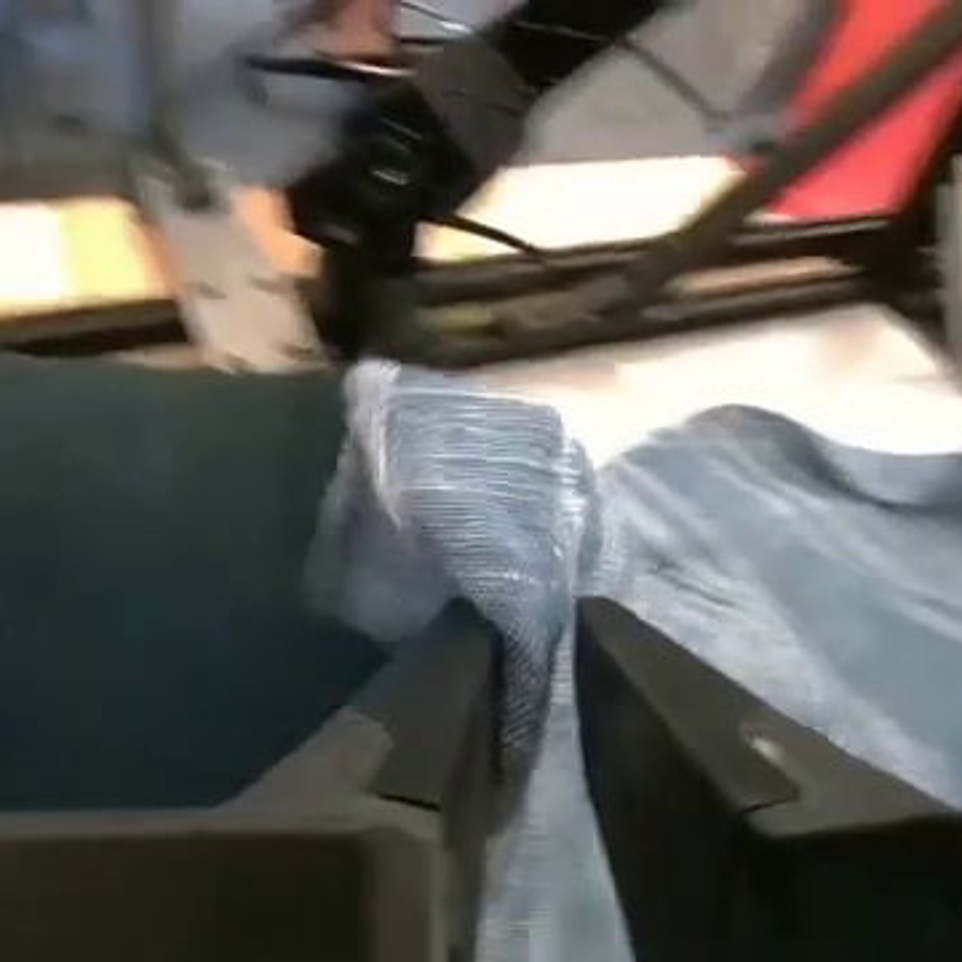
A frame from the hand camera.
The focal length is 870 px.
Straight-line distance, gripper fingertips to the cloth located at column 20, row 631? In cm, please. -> 19.6 cm.
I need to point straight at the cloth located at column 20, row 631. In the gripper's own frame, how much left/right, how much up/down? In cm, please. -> Left 13.6 cm, down 6.9 cm.
